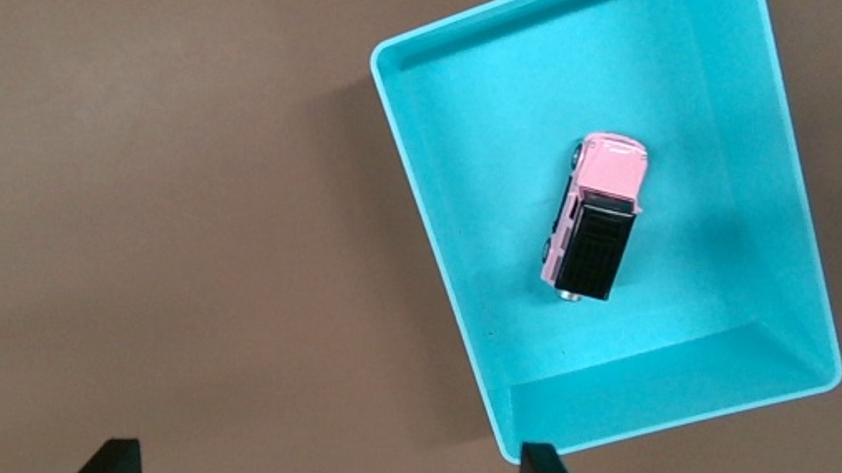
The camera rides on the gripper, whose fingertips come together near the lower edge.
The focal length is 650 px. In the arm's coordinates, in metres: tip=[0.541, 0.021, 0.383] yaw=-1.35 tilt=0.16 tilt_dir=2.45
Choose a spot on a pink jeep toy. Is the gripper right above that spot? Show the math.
Pink jeep toy: at (596, 217)
Going straight down, the gripper lands at: (419, 197)
Error right in the image ≈ 0.135 m
Error up in the image ≈ -0.006 m
Image right, in the arm's axes = (cos(yaw), sin(yaw)) = (cos(-1.35), sin(-1.35)) = (0.219, -0.976)
Image up, in the arm's axes = (-sin(yaw), cos(yaw)) = (0.976, 0.219)
Move = error right · image right + error up · image up = 0.135 · (0.219, -0.976) + (-0.006) · (0.976, 0.219) = (0.024, -0.133) m
New position = tip + move = (0.541, 0.021) + (0.024, -0.133) = (0.565, -0.112) m
Length of the move = √(0.024² + (-0.133)²) = 0.135 m
Lined up (within 0.02 m)? 0.135 ≥ 0.02, so no
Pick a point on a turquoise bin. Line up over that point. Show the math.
Turquoise bin: at (430, 207)
Going straight down, the gripper lands at: (419, 197)
Error right in the image ≈ 0.012 m
Error up in the image ≈ 0.004 m
Image right, in the arm's axes = (cos(yaw), sin(yaw)) = (cos(-1.35), sin(-1.35)) = (0.219, -0.976)
Image up, in the arm's axes = (-sin(yaw), cos(yaw)) = (0.976, 0.219)
Move = error right · image right + error up · image up = 0.012 · (0.219, -0.976) + 0.004 · (0.976, 0.219) = (0.007, -0.011) m
New position = tip + move = (0.541, 0.021) + (0.007, -0.011) = (0.548, 0.010) m
Length of the move = √(0.007² + (-0.011)²) = 0.013 m
Lined up before the move (within 0.02 m)? 0.013 < 0.02, so yes
